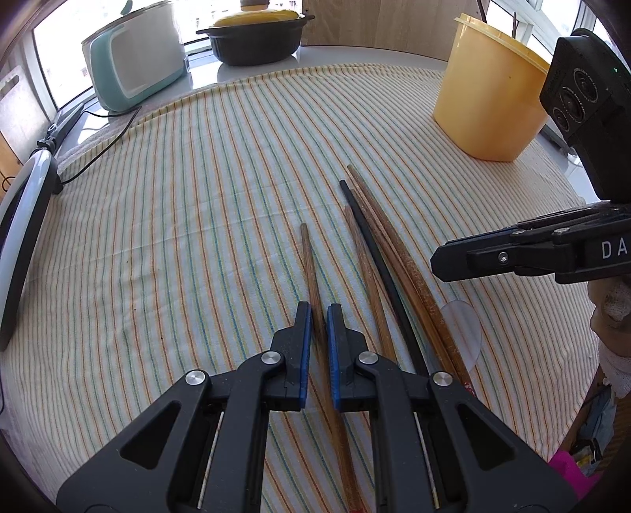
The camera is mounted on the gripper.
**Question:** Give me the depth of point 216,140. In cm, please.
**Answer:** Around 18.8 cm.

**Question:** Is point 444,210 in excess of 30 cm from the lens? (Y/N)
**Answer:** N.

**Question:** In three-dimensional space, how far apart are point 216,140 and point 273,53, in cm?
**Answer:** Around 23.2 cm.

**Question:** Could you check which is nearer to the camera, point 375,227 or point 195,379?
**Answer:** Point 195,379.

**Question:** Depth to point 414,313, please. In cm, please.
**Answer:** Around 13.1 cm.

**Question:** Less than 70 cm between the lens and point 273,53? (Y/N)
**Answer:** Y.

